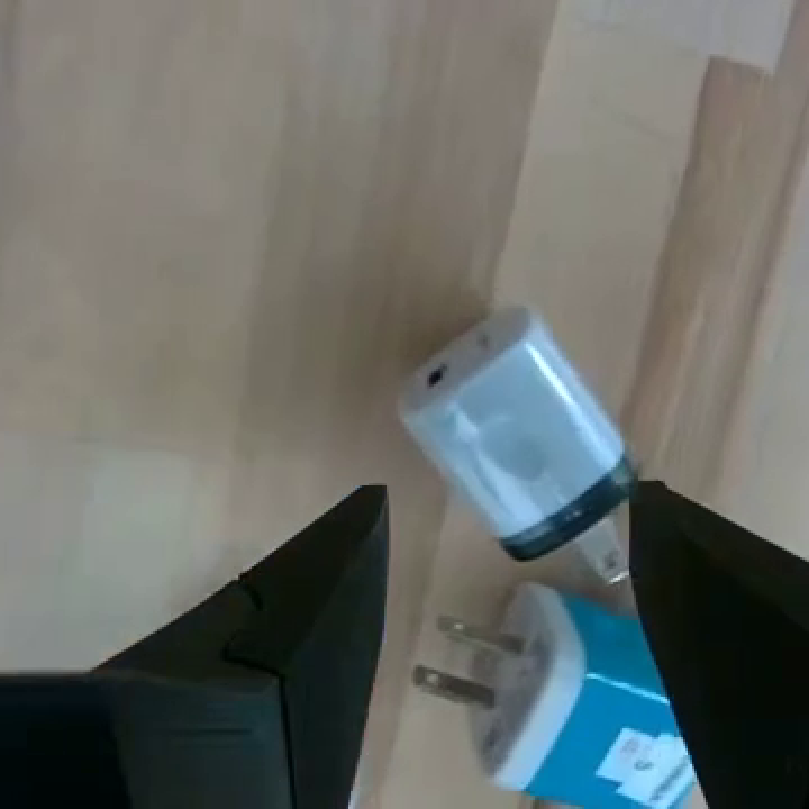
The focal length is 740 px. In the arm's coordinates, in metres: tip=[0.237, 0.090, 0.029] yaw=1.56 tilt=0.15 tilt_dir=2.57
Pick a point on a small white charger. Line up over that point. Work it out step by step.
Small white charger: pixel (511, 459)
Where the gripper would land: (509, 484)
Gap right in the image ≈ 0.000 m
Gap up in the image ≈ 0.004 m
Image right, in the arm's axes = (cos(yaw), sin(yaw)) = (cos(1.56), sin(1.56)) = (0.011, 1.000)
Image up, in the arm's axes = (-sin(yaw), cos(yaw)) = (-1.000, 0.011)
Move = gap right × image right + gap up × image up = 0.000 × (0.011, 1.000) + 0.004 × (-1.000, 0.011) = (-0.004, 0.000) m
New position = tip + move = (0.237, 0.090) + (-0.004, 0.000) = (0.233, 0.090) m
Length of the move = √((-0.004)² + 0.000²) = 0.004 m
Lined up already (within 0.02 m)? 0.004 < 0.02, so yes
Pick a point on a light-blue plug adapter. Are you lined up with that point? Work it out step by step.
Light-blue plug adapter: pixel (589, 686)
Where the gripper would land: (509, 484)
Gap right in the image ≈ 0.014 m
Gap up in the image ≈ -0.037 m
Image right, in the arm's axes = (cos(yaw), sin(yaw)) = (cos(1.56), sin(1.56)) = (0.011, 1.000)
Image up, in the arm's axes = (-sin(yaw), cos(yaw)) = (-1.000, 0.011)
Move = gap right × image right + gap up × image up = 0.014 × (0.011, 1.000) + (-0.037) × (-1.000, 0.011) = (0.037, 0.014) m
New position = tip + move = (0.237, 0.090) + (0.037, 0.014) = (0.274, 0.104) m
Length of the move = √(0.037² + 0.014²) = 0.040 m
Lined up (within 0.02 m)? 0.040 ≥ 0.02, so no
